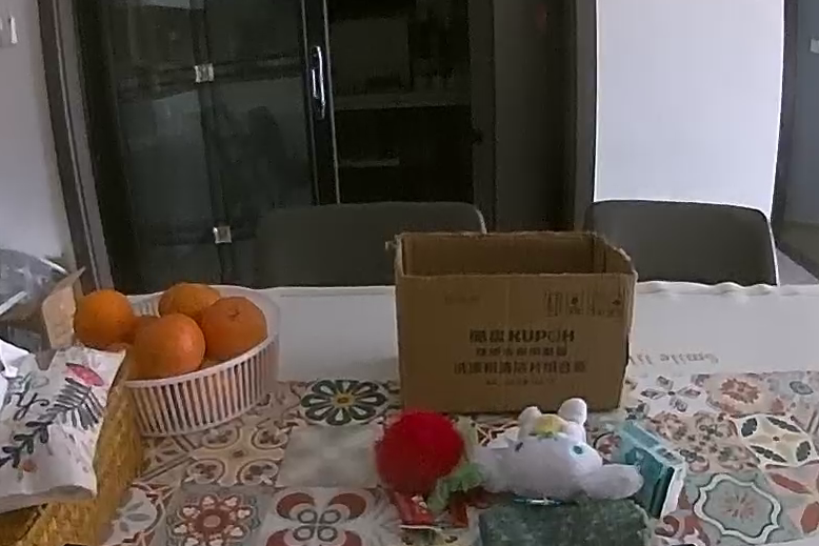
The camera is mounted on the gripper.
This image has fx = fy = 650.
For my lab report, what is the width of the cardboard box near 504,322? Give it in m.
That'd be about 0.230 m.

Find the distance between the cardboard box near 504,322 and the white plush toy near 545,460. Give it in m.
I get 0.157 m.

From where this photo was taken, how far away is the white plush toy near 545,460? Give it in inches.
19.9 in.

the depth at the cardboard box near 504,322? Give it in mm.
608 mm from the camera.

